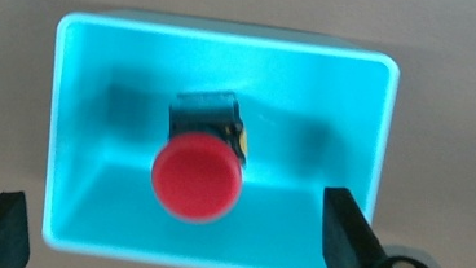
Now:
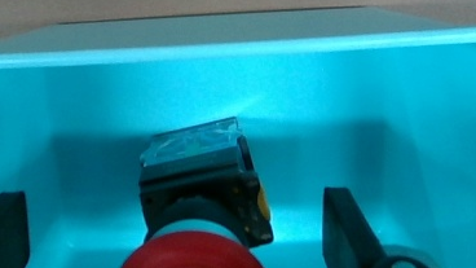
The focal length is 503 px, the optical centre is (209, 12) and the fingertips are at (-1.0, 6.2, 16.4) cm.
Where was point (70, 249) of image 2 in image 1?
[106, 161]
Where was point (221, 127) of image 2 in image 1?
[224, 95]
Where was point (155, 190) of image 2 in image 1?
[179, 122]
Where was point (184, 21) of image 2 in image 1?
[214, 22]
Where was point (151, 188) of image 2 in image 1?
[177, 120]
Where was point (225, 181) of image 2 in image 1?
[223, 123]
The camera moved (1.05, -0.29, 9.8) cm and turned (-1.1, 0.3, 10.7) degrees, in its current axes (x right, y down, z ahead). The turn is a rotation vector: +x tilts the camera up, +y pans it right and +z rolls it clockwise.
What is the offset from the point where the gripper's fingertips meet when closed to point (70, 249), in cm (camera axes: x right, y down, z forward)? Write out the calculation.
In image 1: (106, 161)
Lens distortion: small
Without the rotation = (106, 161) rotated by (1.1, -0.3, -10.7) degrees = (132, 167)
Shift in y = 167 - 249 = -82 px
Pixels from centre = 167 - 12 = 155 px
Depth = (focal length · move down - pixels from centre · move ahead) / shift = (503 · (-0.29) - 155 · 9.8) / (-82) = (-145.87 - 1519) / (-82) = -1664.87 / (-82) = 20.3 cm
Right of the camera = (x - centre x) · depth / focal length = (70 - 209) · 20.3 / 503 = -5.6 cm
Down from the camera = (y - centre y) · depth / focal length = (249 - 12) · 20.3 / 503 = 9.6 cm
From the fingertips = (right, down, depth) - fingertips = (-5.6, 9.6, 20.3) - (-1.0, 6.2, 16.4) = (-4.6, 3.4, 3.9) cm
Is that point where the fingertips would close? no
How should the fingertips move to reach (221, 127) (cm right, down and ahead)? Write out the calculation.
In image 1: (224, 95)
Lens distortion: small
Without the rotation = (224, 95) rotated by (1.1, -0.3, -10.7) degrees = (236, 81)
Shift in y = 81 - 127 = -46 px
Pixels from centre = 81 - 12 = 69 px
Depth = (focal length · move down - pixels from centre · move ahead) / shift = (503 · (-0.29) - 69 · 9.8) / (-46) = (-145.87 - 676.2) / (-46) = -822.07 / (-46) = 17.9 cm
Right of the camera = (x - centre x) · depth / focal length = (221 - 209) · 17.9 / 503 = 0.4 cm
Down from the camera = (y - centre y) · depth / focal length = (127 - 12) · 17.9 / 503 = 4.1 cm
From the fingertips = (right, down, depth) - fingertips = (0.4, 4.1, 17.9) - (-1.0, 6.2, 16.4) = (1.4, -2.1, 1.5) cm
Is that point where the fingertips would close? no
